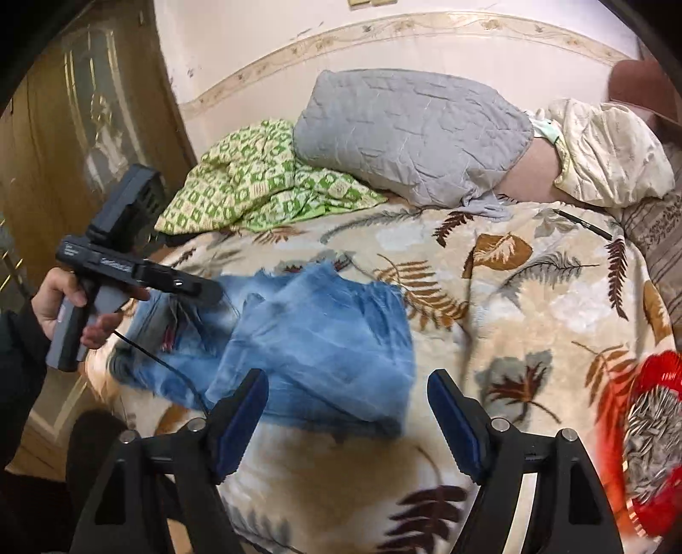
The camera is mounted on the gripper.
The z-distance from the camera to the point at <205, 177> is 67 centimeters.
The z-distance from the camera to the point at <400, 105> is 47 centimeters.
The z-distance from the camera to the point at <510, 382> is 18 centimeters.
The z-distance from the camera to the point at <492, 372> is 19 centimeters.
The z-distance from the camera to the point at <253, 144> is 66 centimeters.
